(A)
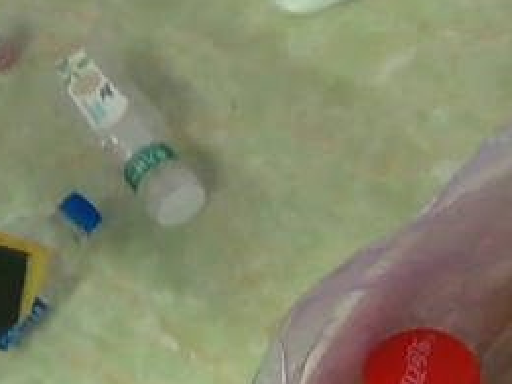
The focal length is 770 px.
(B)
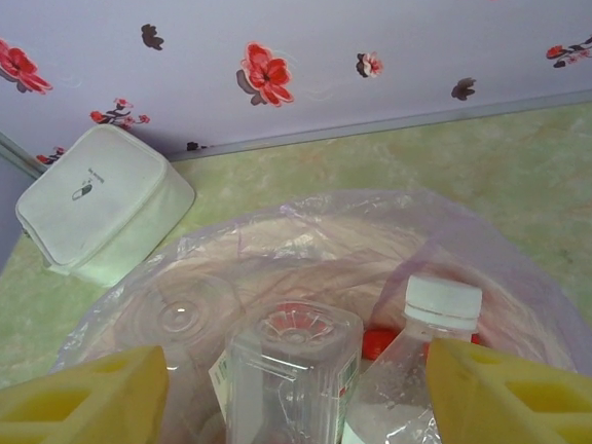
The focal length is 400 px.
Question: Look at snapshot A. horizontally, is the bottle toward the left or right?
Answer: left

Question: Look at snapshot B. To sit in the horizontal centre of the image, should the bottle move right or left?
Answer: left

